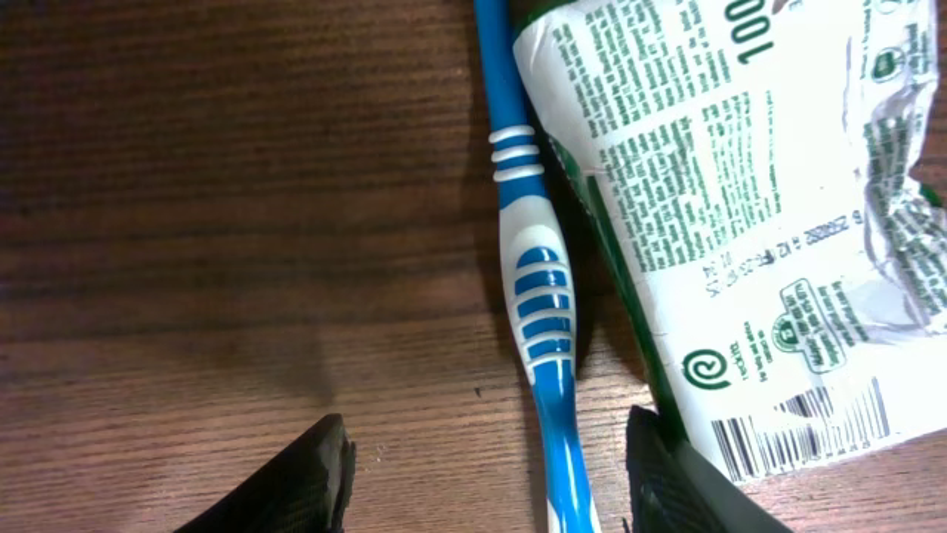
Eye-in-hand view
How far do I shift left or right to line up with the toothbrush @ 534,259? 1.2 cm right
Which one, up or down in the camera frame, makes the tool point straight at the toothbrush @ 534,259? Up
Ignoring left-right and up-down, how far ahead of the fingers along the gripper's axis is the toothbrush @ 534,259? 0.9 cm
